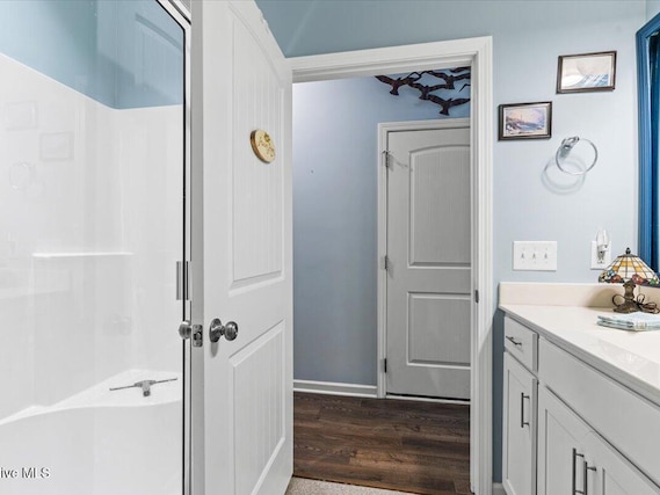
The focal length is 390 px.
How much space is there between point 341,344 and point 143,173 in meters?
1.80

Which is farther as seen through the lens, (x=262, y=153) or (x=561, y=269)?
(x=561, y=269)

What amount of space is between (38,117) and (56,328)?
33.4 inches

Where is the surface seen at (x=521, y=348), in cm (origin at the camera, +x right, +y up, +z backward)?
(69, -37, -145)

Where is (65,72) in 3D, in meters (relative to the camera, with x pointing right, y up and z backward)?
(-1.10, 0.73, -1.58)

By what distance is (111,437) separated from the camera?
1.77m

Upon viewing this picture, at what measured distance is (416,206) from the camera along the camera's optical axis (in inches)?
112

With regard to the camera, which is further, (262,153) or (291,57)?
(291,57)

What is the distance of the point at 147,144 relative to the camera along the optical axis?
2021 millimetres

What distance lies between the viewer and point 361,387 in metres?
2.90

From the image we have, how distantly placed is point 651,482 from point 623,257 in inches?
39.1

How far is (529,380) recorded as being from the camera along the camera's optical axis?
1.36m

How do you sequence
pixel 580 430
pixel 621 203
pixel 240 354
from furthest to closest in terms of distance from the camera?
pixel 621 203, pixel 240 354, pixel 580 430

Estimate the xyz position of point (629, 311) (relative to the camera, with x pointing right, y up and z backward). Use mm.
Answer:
(1105, -236, -1488)

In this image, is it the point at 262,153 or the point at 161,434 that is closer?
the point at 262,153

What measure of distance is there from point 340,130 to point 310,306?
1.34 meters

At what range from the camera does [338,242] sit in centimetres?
293

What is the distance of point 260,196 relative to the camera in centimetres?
140

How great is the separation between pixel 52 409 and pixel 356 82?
8.62ft

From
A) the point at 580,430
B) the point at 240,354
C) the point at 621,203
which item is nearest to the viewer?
the point at 580,430

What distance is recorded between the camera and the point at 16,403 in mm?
1410

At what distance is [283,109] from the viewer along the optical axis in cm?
168

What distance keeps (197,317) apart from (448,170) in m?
2.30
